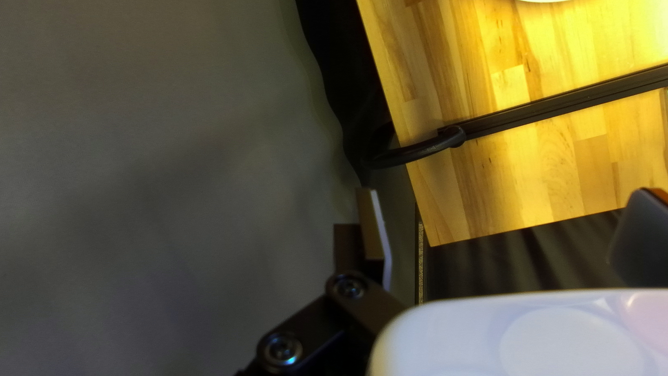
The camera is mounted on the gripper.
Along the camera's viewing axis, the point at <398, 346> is 3 inches out.
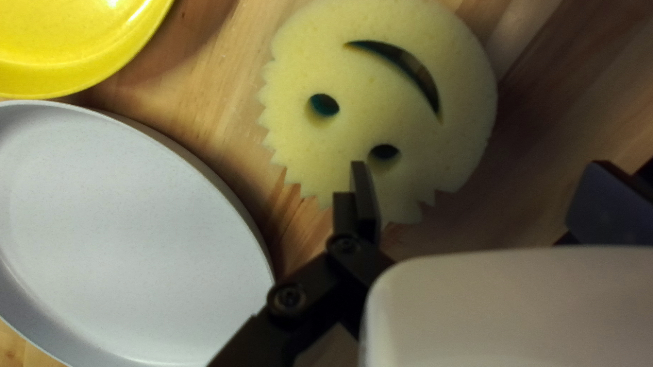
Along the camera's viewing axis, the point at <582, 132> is 7 inches out.
